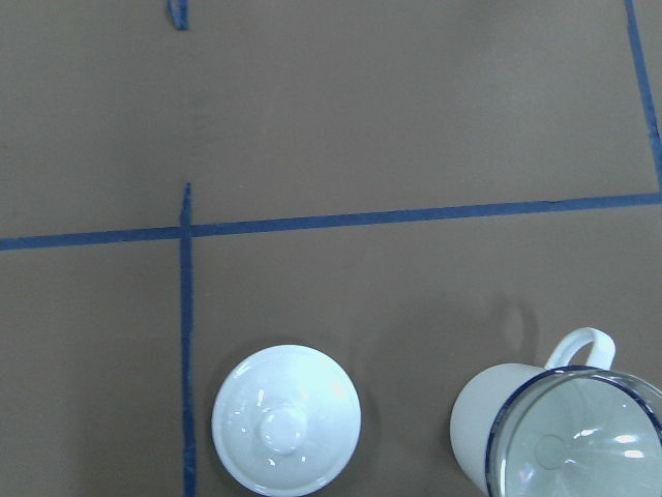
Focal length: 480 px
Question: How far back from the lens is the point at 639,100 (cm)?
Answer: 41.5

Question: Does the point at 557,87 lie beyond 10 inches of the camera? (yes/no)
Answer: Yes

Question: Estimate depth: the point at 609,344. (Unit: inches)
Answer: 12.5

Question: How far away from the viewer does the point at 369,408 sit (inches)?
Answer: 14.6

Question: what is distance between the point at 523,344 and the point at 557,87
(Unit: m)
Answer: 0.222

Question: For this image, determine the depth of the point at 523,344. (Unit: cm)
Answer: 38.1

